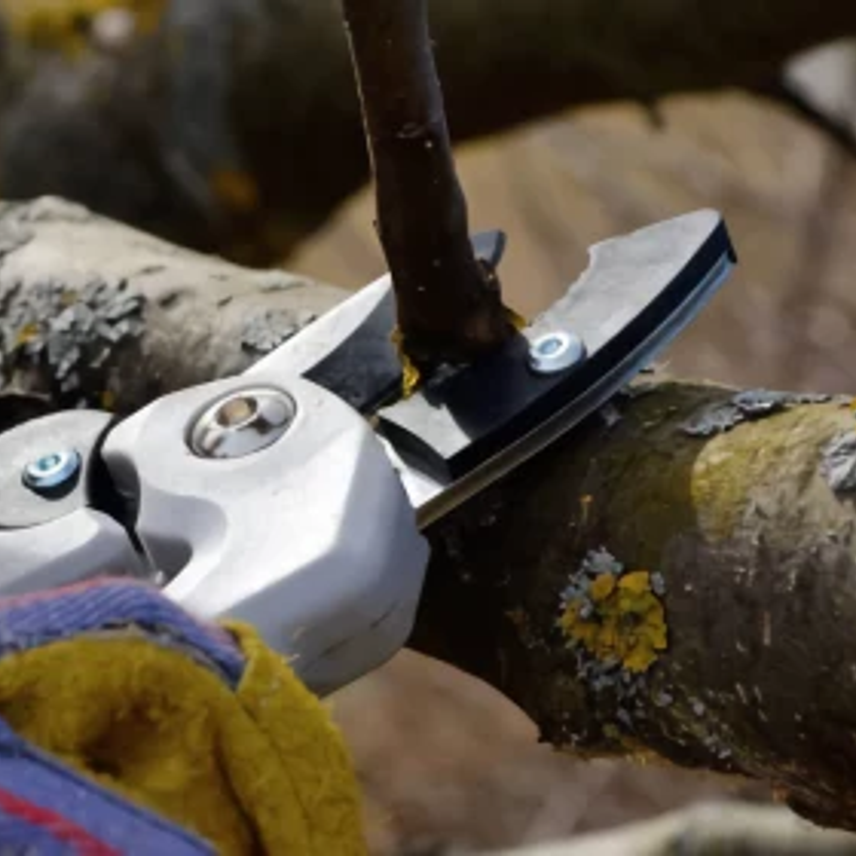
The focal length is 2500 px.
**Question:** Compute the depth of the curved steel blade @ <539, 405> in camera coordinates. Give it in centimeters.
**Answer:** 33.1 cm

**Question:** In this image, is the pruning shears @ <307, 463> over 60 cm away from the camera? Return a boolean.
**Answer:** false

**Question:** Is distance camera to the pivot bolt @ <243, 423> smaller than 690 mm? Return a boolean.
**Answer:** true

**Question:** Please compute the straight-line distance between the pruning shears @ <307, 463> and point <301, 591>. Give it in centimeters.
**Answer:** 2.5 cm

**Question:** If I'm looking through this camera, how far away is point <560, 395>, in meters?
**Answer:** 0.332 m

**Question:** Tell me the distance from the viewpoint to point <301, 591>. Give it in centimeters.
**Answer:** 30.7 cm

